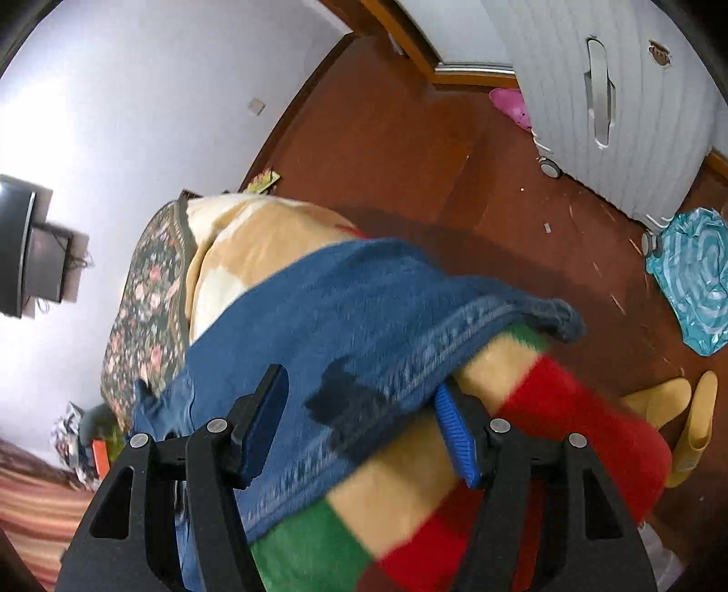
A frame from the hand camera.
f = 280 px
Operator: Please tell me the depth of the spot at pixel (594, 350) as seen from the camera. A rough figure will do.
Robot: approx. 17 inches
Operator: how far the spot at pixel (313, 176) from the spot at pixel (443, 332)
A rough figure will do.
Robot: approx. 46 inches
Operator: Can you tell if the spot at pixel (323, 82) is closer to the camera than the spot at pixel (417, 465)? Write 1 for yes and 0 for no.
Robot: 0
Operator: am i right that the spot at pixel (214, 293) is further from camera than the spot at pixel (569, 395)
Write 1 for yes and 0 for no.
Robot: 1
